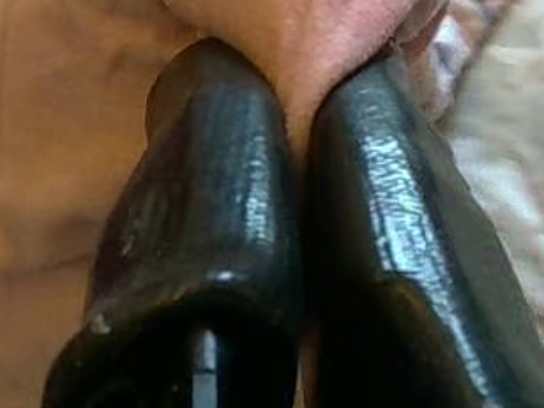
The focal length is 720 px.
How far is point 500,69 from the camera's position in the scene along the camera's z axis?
0.394 metres

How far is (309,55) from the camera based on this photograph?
0.068 metres

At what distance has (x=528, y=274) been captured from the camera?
1.098 ft

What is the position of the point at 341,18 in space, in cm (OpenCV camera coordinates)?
(0.7, -1.9, 7.0)

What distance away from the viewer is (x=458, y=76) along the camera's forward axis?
0.393 metres

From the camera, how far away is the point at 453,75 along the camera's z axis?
387 millimetres

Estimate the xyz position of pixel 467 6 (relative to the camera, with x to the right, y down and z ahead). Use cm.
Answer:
(11.4, -11.6, 40.8)

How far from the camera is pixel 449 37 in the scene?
1.301 ft

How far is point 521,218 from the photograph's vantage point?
1.143ft

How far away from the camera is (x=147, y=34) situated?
9.3 centimetres

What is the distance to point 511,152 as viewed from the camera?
1.204 ft
